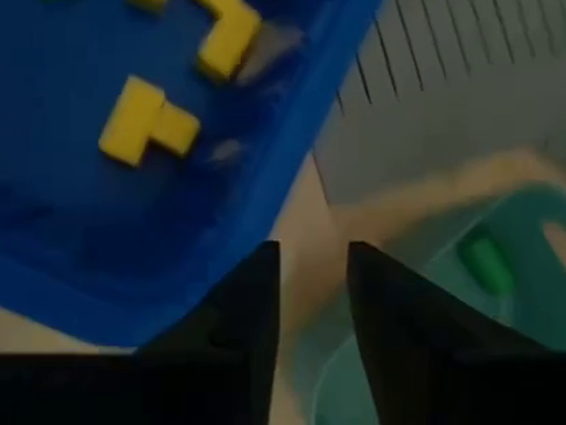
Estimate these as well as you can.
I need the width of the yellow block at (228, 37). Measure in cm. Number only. 3.2
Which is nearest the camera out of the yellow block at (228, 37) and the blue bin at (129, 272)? blue bin
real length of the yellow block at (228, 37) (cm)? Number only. 6.8
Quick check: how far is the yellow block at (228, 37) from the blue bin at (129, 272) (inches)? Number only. 9.7
